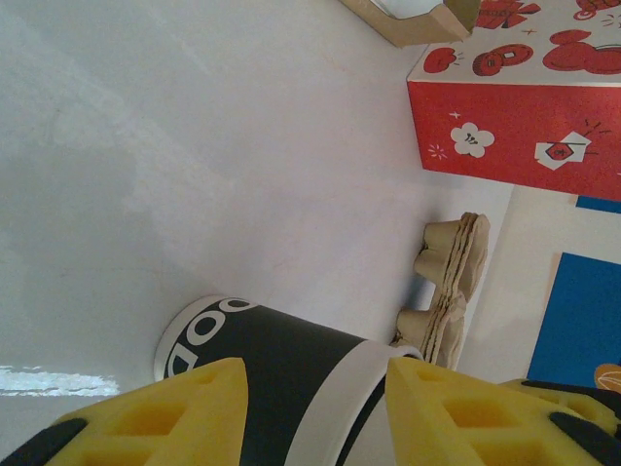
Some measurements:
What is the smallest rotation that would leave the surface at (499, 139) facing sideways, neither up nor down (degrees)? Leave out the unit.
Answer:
1
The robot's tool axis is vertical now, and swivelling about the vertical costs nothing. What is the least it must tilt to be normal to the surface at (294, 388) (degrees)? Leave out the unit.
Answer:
82
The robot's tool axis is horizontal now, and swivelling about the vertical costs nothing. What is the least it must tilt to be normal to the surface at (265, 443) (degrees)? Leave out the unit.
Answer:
6
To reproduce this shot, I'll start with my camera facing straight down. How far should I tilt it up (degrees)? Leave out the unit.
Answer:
55
